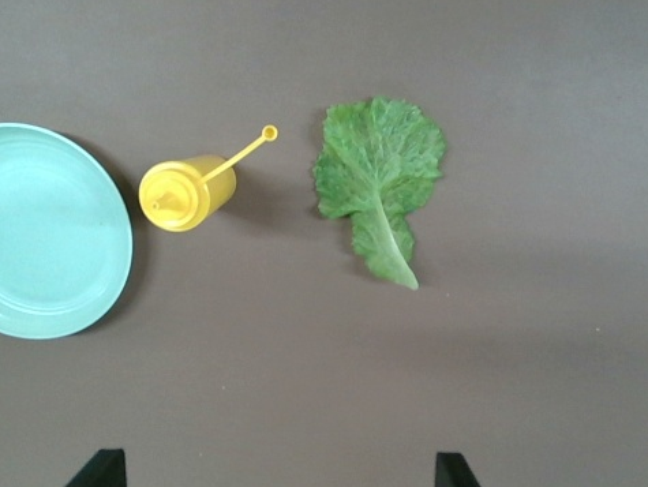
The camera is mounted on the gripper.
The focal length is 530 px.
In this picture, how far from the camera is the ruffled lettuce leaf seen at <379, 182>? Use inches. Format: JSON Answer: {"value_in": 18.4}
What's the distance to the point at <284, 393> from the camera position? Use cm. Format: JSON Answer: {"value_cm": 52.7}
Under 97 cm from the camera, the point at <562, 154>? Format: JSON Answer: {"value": true}
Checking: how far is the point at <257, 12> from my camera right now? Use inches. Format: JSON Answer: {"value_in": 18.2}
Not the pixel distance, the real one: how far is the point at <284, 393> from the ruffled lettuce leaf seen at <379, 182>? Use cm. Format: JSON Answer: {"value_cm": 23.2}
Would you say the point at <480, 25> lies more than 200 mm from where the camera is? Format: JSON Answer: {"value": true}
